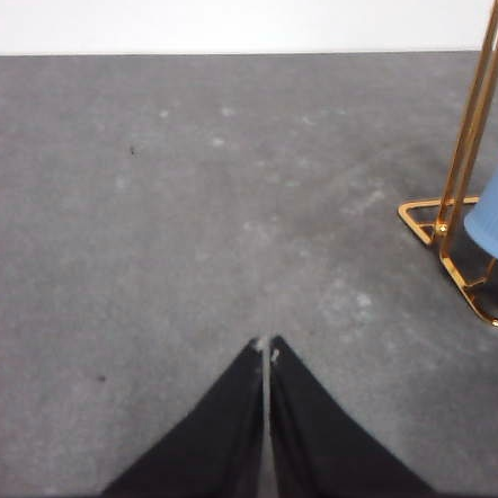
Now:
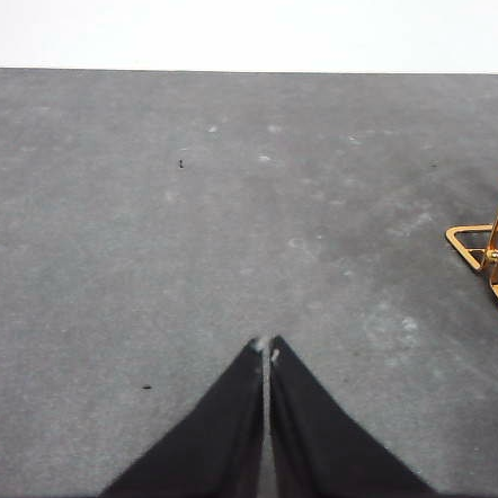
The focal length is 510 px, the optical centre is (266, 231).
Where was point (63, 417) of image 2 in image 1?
[14, 414]
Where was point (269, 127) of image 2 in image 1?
[223, 110]
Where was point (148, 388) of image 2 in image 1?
[102, 379]
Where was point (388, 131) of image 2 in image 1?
[341, 111]
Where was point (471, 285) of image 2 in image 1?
[422, 259]
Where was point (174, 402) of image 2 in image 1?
[129, 392]
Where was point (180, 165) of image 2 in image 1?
[132, 151]
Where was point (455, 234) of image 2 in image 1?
[407, 211]
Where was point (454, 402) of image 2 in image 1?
[407, 374]
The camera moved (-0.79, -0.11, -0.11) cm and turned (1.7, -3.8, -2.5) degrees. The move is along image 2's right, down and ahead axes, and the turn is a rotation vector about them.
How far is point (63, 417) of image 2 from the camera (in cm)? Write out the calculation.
In image 1: (14, 414)
Lens distortion: small
With the camera's turn undone = (14, 414) rotated by (-1.7, 3.8, 2.5) degrees = (45, 415)
Parallax in x = 45 − 63 = -18 px
Pixels from centre = 45 − 266 = -221 px
Depth = (focal length × move right − pixels from centre × move ahead) / parallax = (510 × (-0.79) − (-221) × (-0.11)) / (-18) = (-402.9 − 24.31) / (-18) = -427.21 / (-18) = 23.7 cm
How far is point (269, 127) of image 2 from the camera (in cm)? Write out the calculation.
In image 1: (223, 110)
Lens distortion: small
With the camera's turn undone = (223, 110) rotated by (-1.7, 3.8, 2.5) degrees = (262, 125)
Parallax in x = 262 − 269 = -7 px, too small to triangulate
Estimated depth ≈ 55.2 cm
